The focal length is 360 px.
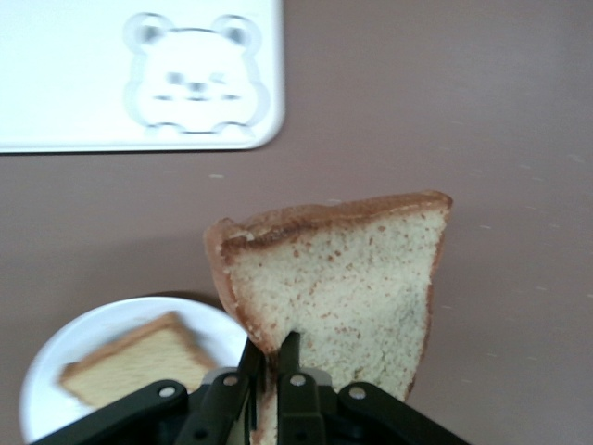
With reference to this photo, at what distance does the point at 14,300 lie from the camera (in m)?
0.327

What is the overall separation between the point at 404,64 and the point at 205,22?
7.11 inches

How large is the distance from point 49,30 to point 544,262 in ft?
1.697

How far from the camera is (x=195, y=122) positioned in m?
0.314

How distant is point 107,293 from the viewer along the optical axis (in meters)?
0.336

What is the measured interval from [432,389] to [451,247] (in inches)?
6.38

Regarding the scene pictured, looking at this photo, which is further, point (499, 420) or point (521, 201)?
point (499, 420)

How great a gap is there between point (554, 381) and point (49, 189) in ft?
1.858

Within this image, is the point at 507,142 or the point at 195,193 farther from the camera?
the point at 507,142

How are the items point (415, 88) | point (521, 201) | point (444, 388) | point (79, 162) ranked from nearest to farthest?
point (79, 162) → point (415, 88) → point (521, 201) → point (444, 388)

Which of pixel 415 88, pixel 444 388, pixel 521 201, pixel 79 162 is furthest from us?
pixel 444 388

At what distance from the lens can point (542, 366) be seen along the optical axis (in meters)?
0.405

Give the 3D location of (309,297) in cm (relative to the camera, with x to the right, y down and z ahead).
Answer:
(0.4, 3.0, 14.9)

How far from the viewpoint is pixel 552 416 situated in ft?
1.375

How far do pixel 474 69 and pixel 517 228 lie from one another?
0.546ft

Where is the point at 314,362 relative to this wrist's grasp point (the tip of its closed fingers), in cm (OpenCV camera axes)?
(1.8, 0.3, -0.2)

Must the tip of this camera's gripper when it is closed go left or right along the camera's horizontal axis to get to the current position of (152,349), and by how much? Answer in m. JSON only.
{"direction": "left", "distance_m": 0.114}

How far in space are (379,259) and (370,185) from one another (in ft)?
0.641

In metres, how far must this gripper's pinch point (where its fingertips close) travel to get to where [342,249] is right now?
0.059

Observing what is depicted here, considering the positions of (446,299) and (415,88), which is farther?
(446,299)

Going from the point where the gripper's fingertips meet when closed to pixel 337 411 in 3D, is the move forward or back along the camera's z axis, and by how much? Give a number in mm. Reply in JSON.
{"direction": "back", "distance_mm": 55}

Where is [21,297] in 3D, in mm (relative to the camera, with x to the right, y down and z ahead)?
(-255, 67, 327)

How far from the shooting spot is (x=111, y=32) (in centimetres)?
29.5

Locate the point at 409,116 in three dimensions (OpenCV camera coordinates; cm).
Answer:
(10.4, -10.2, 33.9)

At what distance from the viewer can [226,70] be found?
0.310m

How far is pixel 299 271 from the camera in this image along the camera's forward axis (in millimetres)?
143

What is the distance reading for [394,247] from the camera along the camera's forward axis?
16.3cm
